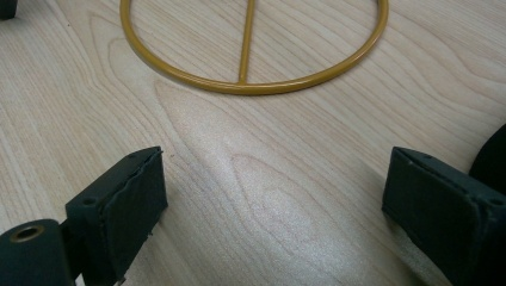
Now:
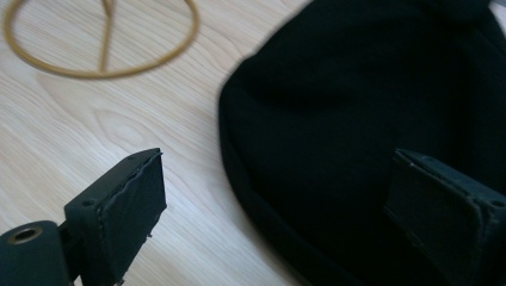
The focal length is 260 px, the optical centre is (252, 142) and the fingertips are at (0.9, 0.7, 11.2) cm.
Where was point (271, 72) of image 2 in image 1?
out of view
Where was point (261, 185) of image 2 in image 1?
out of view
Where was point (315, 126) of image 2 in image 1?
out of view
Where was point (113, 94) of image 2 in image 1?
[259, 125]
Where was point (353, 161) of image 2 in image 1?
out of view
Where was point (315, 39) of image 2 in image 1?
out of view
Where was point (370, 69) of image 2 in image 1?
out of view
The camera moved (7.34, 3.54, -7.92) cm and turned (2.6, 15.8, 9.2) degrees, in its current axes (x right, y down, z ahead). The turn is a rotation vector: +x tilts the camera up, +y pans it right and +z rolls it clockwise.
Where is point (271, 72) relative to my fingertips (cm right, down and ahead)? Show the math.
Match in image 1: out of view, so can't triangulate
Depth ≈ 14.1 cm
Right of the camera = (x - centre x) · depth / focal length = (271 - 252) · 14.1 / 260 = 1.0 cm
Down from the camera = (y - centre y) · depth / focal length = (72 - 142) · 14.1 / 260 = -3.8 cm
Offset = (right, down, depth) - fingertips = (1.0, -3.8, 14.1) - (0.9, 0.7, 11.2) = (0.1, -4.5, 2.9) cm
If I closed now, would that point be between the fingertips? no
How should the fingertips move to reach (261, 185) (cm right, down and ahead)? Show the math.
Match in image 1: out of view, so can't triangulate
Depth ≈ 13.8 cm
Right of the camera = (x - centre x) · depth / focal length = (261 - 252) · 13.8 / 260 = 0.5 cm
Down from the camera = (y - centre y) · depth / focal length = (185 - 142) · 13.8 / 260 = 2.3 cm
Offset = (right, down, depth) - fingertips = (0.5, 2.3, 13.8) - (0.9, 0.7, 11.2) = (-0.4, 1.6, 2.6) cm
If I closed now, would that point be between the fingertips? no
